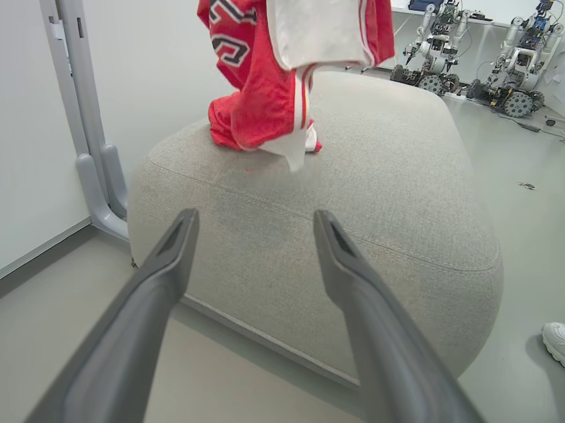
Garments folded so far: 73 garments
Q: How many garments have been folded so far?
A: 73 garments
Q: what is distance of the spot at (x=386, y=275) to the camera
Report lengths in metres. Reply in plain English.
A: The z-distance from the camera to the spot at (x=386, y=275) is 0.34 metres.
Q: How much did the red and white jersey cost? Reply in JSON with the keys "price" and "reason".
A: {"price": null, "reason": "The photo can't show what the jersey cost."}
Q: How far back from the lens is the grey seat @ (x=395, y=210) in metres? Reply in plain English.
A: From where the picture was taken, the grey seat @ (x=395, y=210) is about 0.37 metres away.
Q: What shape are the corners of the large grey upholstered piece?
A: Its corners are rounded.
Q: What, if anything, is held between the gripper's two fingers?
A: The gripper's fingers are open and hold nothing.
